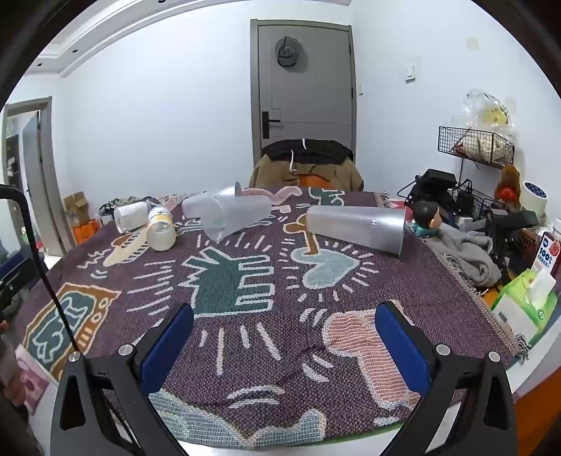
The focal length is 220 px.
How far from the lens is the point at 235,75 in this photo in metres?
1.360

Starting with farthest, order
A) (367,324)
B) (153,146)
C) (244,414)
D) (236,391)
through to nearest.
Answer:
(153,146), (367,324), (236,391), (244,414)

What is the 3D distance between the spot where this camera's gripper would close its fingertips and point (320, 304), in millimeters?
141

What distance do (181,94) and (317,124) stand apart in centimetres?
120.9

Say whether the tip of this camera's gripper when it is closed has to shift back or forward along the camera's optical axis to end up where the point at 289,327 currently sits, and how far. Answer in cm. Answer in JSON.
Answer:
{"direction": "forward", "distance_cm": 9.4}

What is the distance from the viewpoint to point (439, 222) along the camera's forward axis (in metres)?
0.362

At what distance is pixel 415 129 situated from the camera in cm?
85.0

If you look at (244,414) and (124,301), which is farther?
(124,301)

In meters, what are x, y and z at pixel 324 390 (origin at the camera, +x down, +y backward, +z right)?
(0.134, -0.158, 0.036)

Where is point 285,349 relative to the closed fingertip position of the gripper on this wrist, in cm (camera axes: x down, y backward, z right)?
(7.4, -7.1, 0.1)

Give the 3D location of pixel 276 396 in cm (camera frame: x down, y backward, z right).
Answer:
(13.7, -15.6, -0.7)

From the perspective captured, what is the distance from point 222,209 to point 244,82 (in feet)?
5.308

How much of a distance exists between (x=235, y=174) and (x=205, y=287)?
164.8 cm

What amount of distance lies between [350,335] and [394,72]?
1.407m

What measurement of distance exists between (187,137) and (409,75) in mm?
1709

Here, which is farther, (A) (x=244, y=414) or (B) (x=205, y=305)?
(B) (x=205, y=305)

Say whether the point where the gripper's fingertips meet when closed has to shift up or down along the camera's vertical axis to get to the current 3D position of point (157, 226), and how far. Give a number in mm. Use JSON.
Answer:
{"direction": "up", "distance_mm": 66}

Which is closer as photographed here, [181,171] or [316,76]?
[316,76]

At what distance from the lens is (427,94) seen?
0.670m

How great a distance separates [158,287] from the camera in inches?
11.30

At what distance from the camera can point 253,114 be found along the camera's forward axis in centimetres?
154.1

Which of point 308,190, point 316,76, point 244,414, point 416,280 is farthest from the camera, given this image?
point 316,76

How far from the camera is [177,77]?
4.236 ft

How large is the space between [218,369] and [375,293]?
8.33 inches

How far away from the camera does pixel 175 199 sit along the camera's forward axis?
59.2cm

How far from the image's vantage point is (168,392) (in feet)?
0.482

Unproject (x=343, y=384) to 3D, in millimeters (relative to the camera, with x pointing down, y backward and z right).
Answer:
(131, -162, 54)
